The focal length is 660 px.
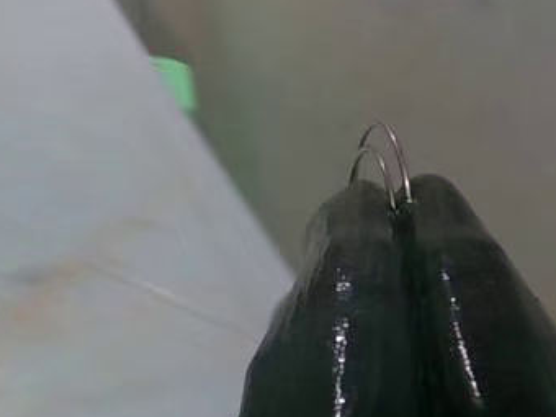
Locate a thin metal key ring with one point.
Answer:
(381, 154)

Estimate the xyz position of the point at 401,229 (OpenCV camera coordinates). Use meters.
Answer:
(0.015, 0.003, 0.082)

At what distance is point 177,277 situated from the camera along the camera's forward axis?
0.314 meters

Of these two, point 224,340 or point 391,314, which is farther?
point 224,340

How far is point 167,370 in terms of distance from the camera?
25.6 cm

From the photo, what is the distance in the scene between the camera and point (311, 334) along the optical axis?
0.064 metres

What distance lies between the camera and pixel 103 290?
299mm

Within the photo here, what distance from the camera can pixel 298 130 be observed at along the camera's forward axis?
0.865 meters

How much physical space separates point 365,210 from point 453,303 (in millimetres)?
21

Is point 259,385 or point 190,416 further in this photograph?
point 190,416

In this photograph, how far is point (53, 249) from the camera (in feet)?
1.074

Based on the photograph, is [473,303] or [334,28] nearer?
[473,303]

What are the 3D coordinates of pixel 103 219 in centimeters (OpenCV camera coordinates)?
(-9.1, 0.6, 35.9)

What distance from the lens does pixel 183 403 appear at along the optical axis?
0.241 m

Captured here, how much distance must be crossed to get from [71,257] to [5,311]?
0.152 feet

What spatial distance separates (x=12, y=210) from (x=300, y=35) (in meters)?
0.566

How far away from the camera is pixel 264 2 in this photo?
95.1cm

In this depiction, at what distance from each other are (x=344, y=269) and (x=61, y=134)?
0.426 metres
